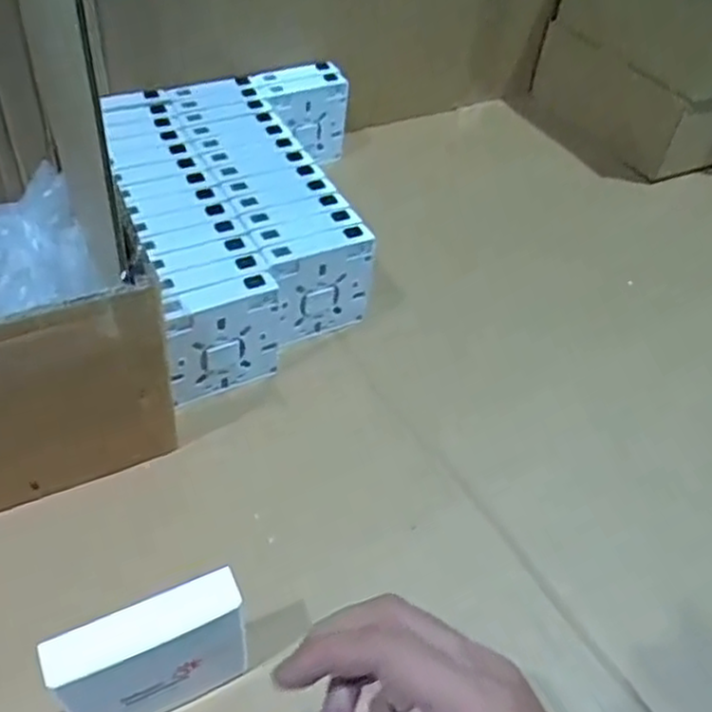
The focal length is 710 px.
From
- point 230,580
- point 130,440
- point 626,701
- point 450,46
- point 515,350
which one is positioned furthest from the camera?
point 450,46

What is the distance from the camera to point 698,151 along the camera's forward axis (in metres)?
0.756

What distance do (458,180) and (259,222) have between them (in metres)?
0.260

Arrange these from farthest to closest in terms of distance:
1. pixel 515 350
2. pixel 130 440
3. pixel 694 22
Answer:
1. pixel 694 22
2. pixel 515 350
3. pixel 130 440

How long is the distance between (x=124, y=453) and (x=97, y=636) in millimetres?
161

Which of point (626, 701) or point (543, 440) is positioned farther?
point (543, 440)

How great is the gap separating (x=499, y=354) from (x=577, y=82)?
45.9 centimetres

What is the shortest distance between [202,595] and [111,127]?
0.405 meters

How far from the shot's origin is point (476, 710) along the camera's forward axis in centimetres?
25.5

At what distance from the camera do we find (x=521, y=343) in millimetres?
521

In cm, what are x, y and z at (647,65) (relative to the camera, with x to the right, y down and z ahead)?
(30.2, -30.1, 73.6)

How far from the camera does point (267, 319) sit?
493 millimetres

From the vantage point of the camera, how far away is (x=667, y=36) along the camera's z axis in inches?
27.66

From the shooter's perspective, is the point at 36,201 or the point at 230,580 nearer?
the point at 230,580

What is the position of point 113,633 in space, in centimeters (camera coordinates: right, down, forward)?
(-10.7, 12.3, 31.5)

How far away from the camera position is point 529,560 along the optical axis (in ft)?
1.517

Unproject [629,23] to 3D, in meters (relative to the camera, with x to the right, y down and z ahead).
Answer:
(0.282, -0.343, 0.735)

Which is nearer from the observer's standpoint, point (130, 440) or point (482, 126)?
point (130, 440)

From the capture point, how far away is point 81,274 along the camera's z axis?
1.566ft

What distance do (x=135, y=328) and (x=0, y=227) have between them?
0.226 metres

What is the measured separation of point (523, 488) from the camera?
1.594ft

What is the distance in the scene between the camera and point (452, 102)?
0.833 metres

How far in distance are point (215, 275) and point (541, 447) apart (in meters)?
0.251
